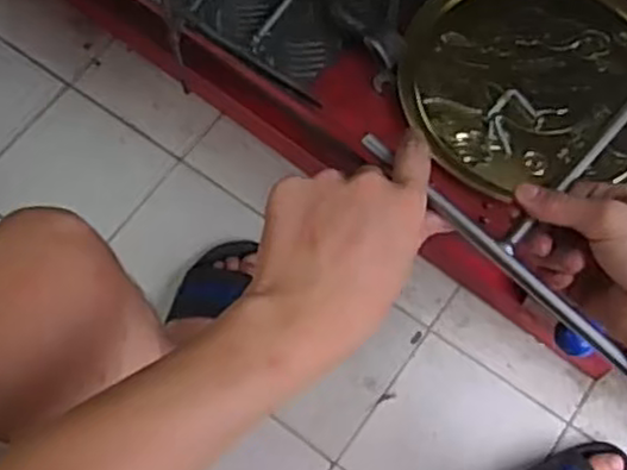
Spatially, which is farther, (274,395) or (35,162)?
(35,162)

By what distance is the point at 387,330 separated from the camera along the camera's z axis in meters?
0.998

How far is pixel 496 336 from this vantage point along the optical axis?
997mm

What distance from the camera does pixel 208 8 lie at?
796 mm

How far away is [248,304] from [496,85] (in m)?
0.456

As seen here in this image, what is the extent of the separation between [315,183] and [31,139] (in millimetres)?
802

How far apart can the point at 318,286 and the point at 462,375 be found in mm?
618

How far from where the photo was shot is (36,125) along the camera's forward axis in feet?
3.707

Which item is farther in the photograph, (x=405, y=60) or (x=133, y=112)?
(x=133, y=112)

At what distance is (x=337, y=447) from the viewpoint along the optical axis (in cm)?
94.9

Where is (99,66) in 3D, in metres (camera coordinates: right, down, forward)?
(-0.297, -0.234, 1.161)

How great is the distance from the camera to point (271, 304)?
1.293 ft

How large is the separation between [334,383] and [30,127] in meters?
0.540

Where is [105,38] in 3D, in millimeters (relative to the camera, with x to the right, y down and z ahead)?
(-293, -276, 1177)

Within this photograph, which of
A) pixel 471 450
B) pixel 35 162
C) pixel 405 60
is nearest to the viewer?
pixel 405 60

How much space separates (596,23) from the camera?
78.3 centimetres

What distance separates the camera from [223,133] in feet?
3.694

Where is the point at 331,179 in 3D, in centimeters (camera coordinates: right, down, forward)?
(0.9, -2.9, 42.4)

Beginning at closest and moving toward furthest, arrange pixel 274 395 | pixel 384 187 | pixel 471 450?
pixel 274 395 → pixel 384 187 → pixel 471 450

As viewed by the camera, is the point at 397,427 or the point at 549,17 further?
the point at 397,427

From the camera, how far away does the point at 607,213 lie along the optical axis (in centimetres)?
42.9

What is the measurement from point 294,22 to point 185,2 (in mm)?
107

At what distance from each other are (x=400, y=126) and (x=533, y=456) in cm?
43.7
